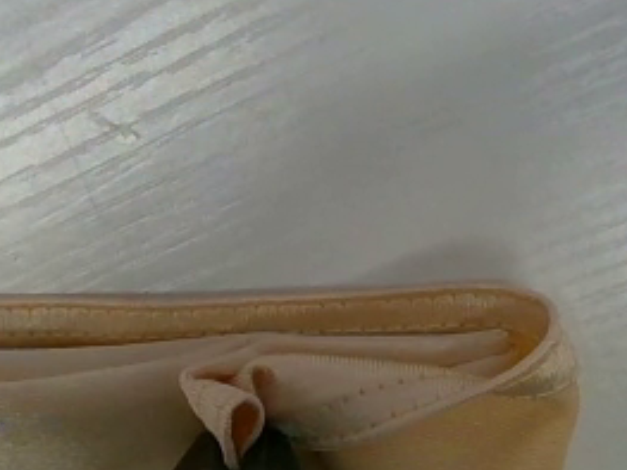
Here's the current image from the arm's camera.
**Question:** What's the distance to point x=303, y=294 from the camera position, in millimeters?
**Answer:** 144

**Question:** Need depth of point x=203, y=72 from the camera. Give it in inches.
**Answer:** 5

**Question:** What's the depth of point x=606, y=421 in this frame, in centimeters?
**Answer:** 15

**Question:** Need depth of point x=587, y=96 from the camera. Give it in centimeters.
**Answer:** 13

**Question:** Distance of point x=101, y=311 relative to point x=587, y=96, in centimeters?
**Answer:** 8

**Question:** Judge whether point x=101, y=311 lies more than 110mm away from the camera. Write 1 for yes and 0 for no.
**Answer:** 1

